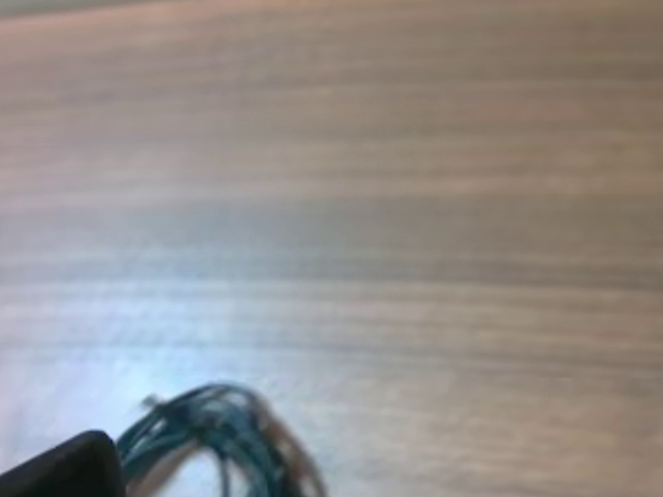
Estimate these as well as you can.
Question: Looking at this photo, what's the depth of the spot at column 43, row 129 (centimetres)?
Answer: 55.8

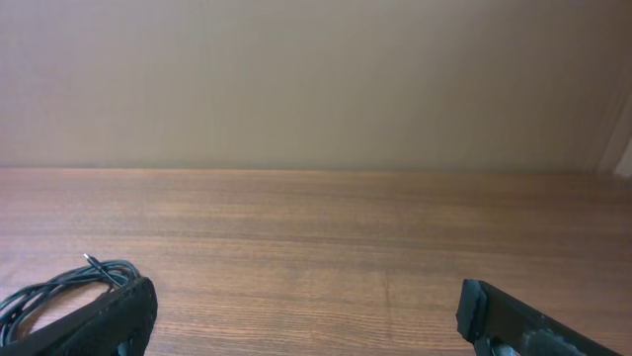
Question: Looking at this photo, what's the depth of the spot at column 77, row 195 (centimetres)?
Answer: 56.2

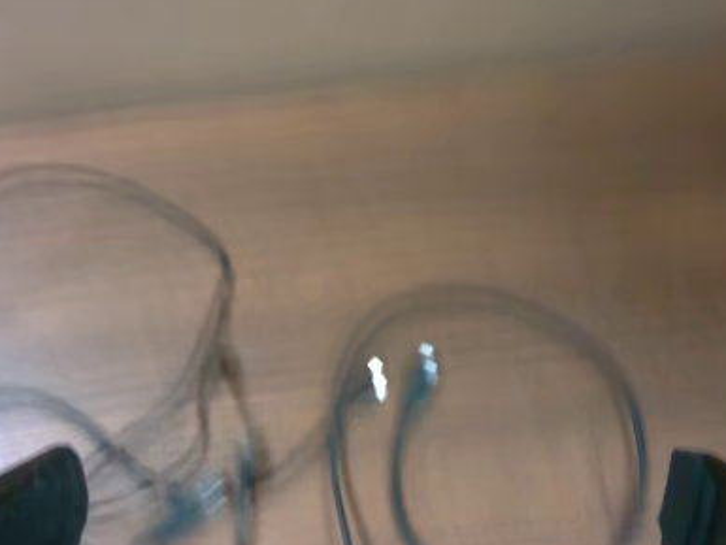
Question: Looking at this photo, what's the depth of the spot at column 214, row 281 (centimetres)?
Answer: 40.1

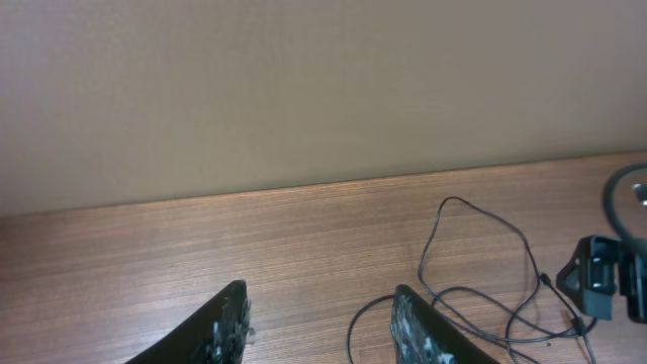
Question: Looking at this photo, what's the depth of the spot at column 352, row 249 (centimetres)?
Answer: 51.8

